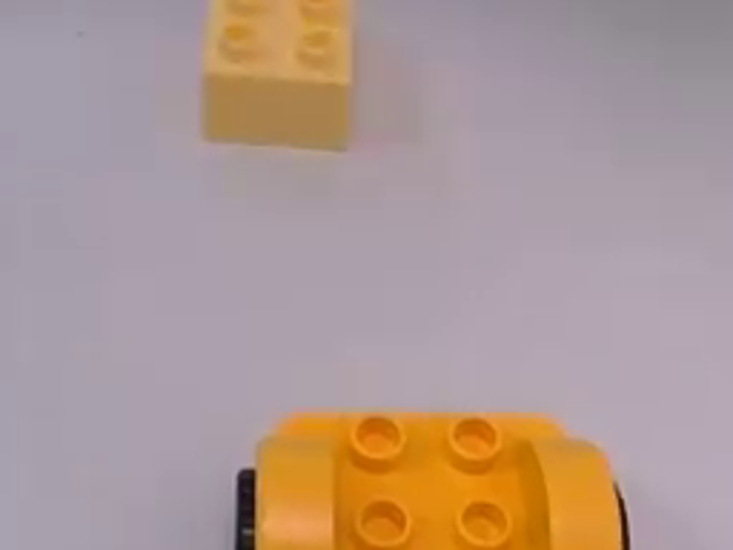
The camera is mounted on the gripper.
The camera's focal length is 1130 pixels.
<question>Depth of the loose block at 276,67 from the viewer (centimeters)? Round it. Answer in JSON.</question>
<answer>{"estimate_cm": 25}</answer>
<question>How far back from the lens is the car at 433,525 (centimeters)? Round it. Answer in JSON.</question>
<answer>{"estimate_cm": 18}</answer>
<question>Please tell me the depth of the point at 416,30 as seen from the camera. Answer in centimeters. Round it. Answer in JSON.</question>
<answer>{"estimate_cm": 30}</answer>
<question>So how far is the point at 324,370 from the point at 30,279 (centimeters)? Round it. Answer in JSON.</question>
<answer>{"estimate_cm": 6}</answer>
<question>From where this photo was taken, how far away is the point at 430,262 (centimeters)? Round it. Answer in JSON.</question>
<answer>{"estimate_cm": 24}</answer>
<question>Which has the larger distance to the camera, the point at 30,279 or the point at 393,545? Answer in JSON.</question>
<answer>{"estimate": "point at 30,279"}</answer>
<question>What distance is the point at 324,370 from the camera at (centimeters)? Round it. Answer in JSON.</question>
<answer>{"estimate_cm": 22}</answer>
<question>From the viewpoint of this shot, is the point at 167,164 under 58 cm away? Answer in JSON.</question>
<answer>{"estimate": true}</answer>
